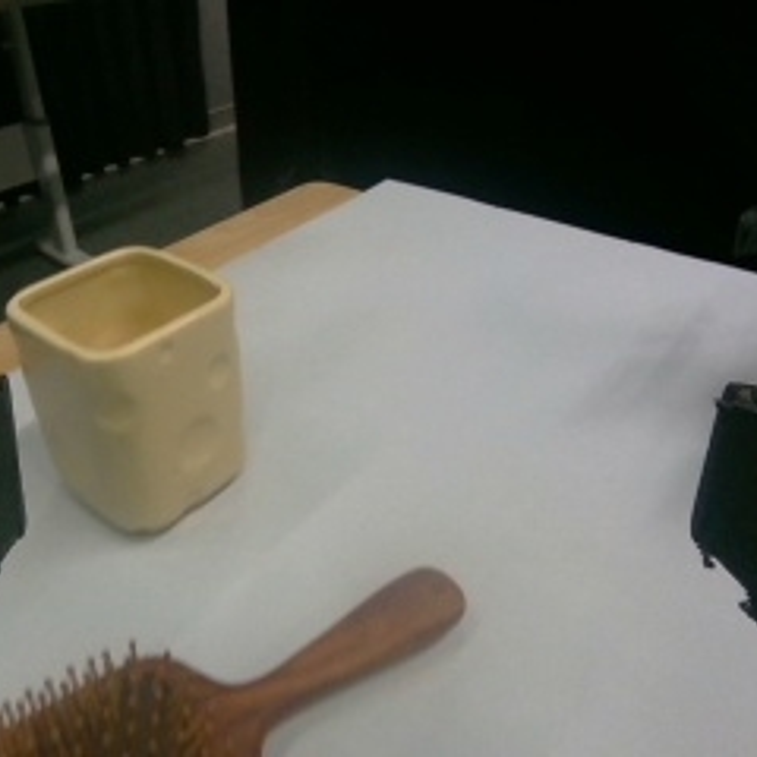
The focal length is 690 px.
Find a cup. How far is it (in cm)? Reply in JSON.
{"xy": [118, 433], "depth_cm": 29.2}
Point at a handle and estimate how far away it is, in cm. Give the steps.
Pixel: (411, 610)
Endpoints: (252, 718), (454, 583)
Apparent size = √((454 - 252)² + (718 - 583)²) = 243 px
Actual size ≈ 9.9 cm
Depth = focal length × actual size / apparent size = 690 × 9.9 / 243 = 28.1 cm
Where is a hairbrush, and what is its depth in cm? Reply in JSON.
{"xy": [137, 704], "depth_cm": 24.4}
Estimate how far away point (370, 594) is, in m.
0.311
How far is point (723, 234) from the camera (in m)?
0.713
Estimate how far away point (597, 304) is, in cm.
50.3
